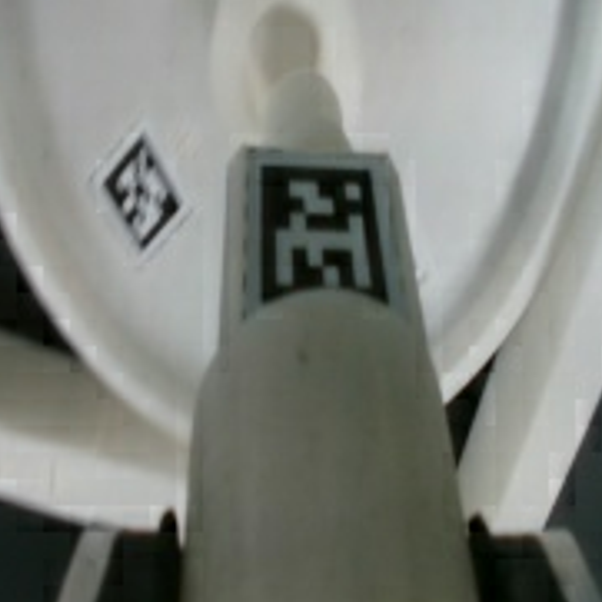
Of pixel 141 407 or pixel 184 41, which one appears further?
pixel 141 407

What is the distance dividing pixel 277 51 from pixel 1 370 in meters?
0.12

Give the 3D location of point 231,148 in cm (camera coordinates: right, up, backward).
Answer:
(-2.4, 2.9, -17.8)

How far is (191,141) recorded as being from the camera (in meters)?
0.18

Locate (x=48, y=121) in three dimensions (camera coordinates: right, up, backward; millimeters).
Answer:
(-84, 34, -174)

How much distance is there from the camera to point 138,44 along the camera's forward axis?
0.17m

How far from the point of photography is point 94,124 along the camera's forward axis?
0.17 m

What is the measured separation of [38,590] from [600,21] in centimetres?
27.0

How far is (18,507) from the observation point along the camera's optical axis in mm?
237

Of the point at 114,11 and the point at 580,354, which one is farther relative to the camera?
the point at 580,354

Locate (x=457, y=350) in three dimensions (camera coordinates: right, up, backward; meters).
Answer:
(0.058, -0.010, -0.198)

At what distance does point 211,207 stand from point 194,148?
1.4cm

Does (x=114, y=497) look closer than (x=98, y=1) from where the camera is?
No

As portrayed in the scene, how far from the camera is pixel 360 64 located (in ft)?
0.56

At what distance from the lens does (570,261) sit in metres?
0.18

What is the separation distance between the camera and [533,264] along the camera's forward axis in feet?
0.60

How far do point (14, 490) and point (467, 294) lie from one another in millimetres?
172

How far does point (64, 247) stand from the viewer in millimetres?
186

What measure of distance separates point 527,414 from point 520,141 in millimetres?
57

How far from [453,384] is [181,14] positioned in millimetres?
122

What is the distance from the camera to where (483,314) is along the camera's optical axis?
0.634 feet
